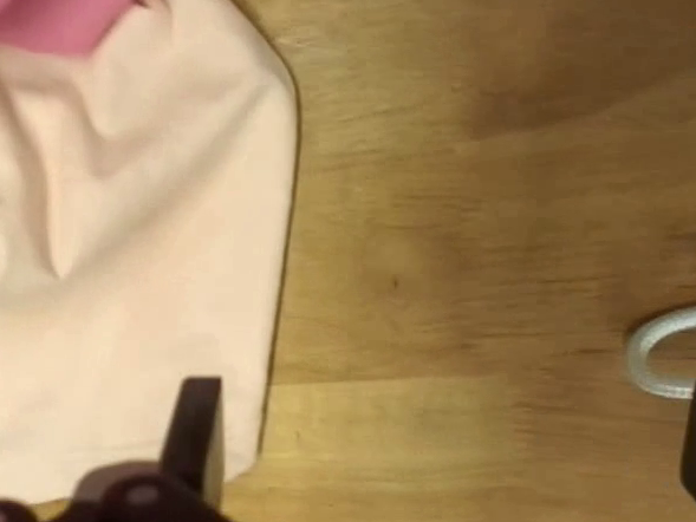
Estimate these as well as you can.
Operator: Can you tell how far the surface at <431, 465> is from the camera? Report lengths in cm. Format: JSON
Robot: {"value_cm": 29}
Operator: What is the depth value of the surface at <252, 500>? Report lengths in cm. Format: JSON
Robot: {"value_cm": 30}
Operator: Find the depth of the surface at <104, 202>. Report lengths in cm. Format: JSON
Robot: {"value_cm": 24}
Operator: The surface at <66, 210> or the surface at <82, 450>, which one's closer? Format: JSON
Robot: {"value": "surface at <66, 210>"}
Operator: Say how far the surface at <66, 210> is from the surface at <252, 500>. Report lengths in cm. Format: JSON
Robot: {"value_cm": 13}
